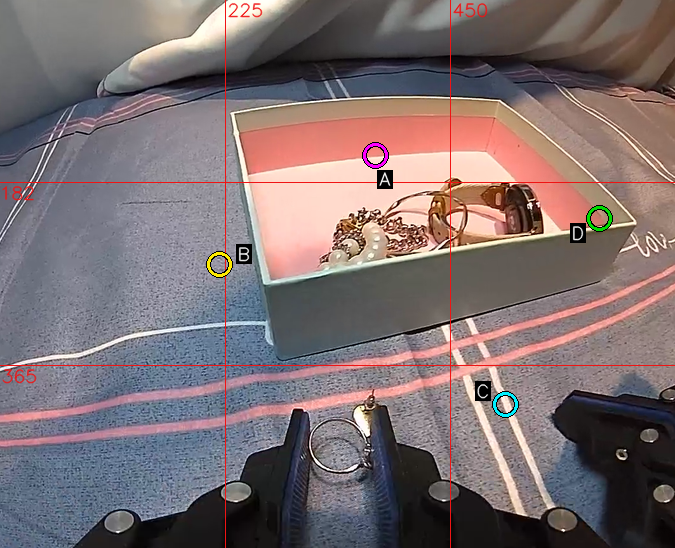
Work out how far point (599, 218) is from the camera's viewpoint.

19.6 cm

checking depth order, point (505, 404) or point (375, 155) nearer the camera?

point (505, 404)

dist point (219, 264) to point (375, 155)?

14.2 cm

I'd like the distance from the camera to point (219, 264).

19.5 cm

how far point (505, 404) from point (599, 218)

13.3 cm

